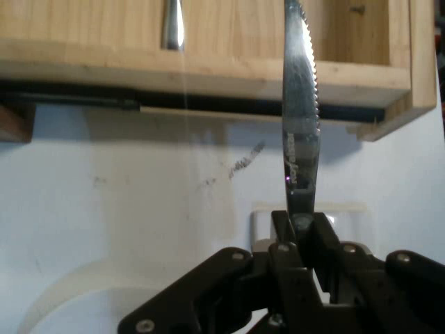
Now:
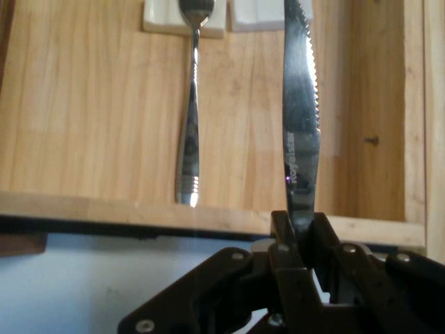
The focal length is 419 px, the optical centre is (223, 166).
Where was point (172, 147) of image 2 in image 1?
[156, 31]
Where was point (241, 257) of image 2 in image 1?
on the gripper
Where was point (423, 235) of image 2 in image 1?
[408, 77]
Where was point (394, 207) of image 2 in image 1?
[379, 59]
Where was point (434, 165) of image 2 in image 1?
[418, 10]
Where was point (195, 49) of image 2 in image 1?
out of view
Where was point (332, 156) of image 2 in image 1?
[319, 39]
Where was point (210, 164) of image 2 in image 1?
[195, 48]
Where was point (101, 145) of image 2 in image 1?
[84, 30]
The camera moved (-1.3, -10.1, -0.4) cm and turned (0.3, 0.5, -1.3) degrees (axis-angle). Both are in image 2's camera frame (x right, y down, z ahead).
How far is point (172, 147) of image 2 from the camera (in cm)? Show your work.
In image 1: (156, 31)
Lens distortion: small
With the camera's turn undone = (156, 31) rotated by (-0.3, -0.5, 1.3) degrees = (155, 32)
Parallax in y = 32 - 147 = -115 px
Pixels from centre = 32 - 166 = -134 px
Depth = (focal length × move down - pixels from centre × move ahead) / parallax = (419 × (-10.1) - (-134) × (-0.4)) / (-115) = (-4231.9 - 53.6) / (-115) = -4285.5 / (-115) = 37.3 cm
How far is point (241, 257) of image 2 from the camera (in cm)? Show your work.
In image 1: it moves with the camera, so can't triangulate
Depth ≈ 13.6 cm
